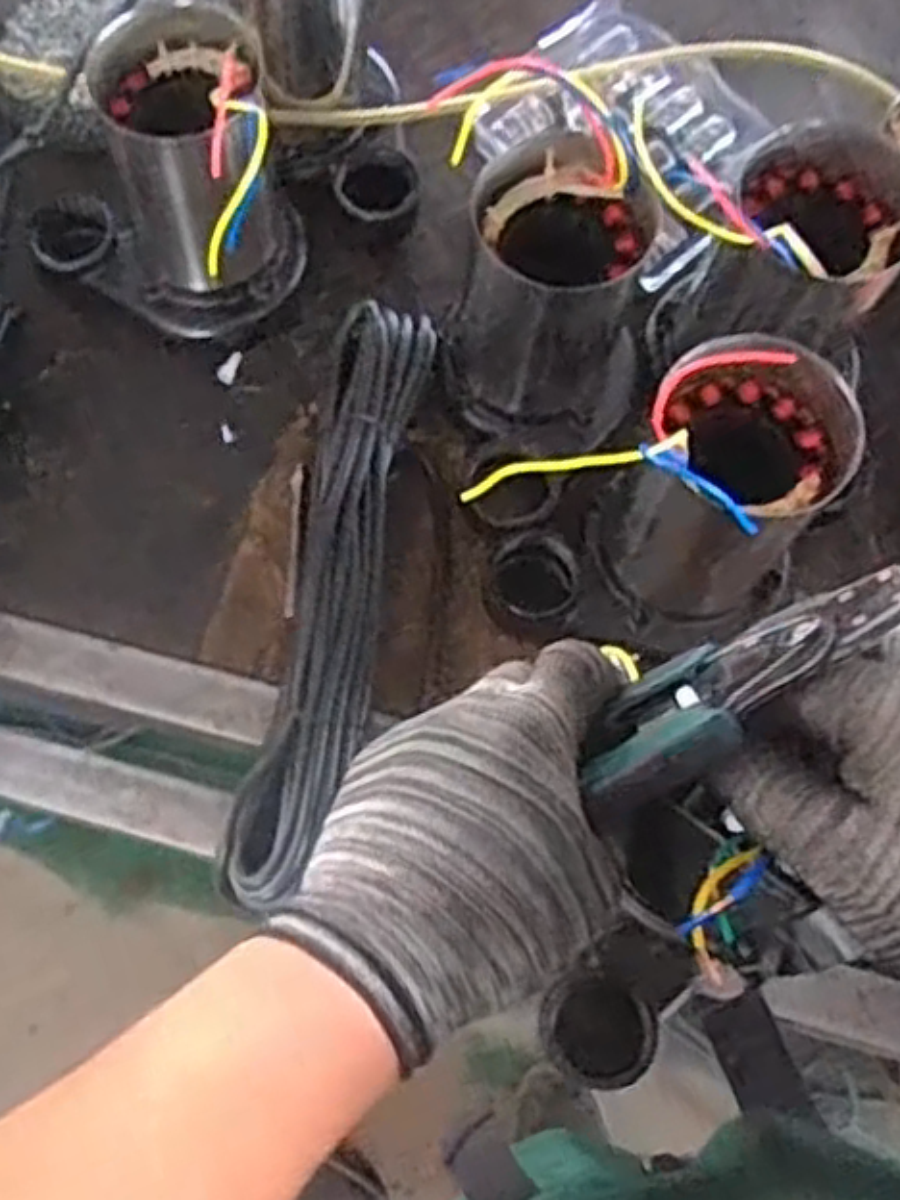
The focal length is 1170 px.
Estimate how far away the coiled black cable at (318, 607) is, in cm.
66.6
